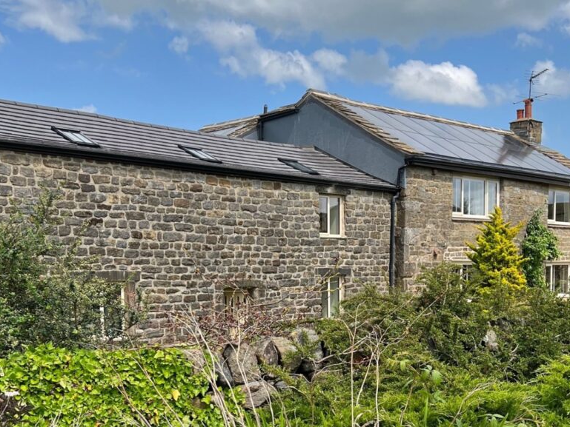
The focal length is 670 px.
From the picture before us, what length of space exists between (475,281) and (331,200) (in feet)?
23.8

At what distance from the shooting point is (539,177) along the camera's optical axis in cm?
2035

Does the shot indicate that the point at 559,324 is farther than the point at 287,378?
Yes

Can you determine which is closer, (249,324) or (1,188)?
(249,324)

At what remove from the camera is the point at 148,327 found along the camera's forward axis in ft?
43.1

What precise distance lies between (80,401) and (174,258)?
6704mm

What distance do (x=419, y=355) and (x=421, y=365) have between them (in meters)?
0.35

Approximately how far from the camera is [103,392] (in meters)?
7.06

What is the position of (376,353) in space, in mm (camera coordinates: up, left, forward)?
(-1592, -1037, 7549)

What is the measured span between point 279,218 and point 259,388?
7740 millimetres

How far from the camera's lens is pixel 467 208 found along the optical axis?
18829 mm

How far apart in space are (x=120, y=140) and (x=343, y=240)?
231 inches

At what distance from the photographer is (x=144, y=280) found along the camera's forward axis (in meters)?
13.1

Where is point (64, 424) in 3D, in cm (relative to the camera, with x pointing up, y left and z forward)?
(-214, 223, 682)

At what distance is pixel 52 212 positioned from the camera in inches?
357

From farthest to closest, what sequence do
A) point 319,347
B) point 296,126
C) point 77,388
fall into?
point 296,126
point 319,347
point 77,388

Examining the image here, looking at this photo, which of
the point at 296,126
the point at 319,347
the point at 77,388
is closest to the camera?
the point at 77,388

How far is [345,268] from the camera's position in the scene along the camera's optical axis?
1649 cm

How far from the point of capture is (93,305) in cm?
821

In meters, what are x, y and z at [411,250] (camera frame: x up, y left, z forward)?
(-0.97, -3.30, 17.39)

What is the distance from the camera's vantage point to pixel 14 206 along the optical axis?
8.90m

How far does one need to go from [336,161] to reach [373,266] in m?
3.49

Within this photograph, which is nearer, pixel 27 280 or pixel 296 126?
pixel 27 280
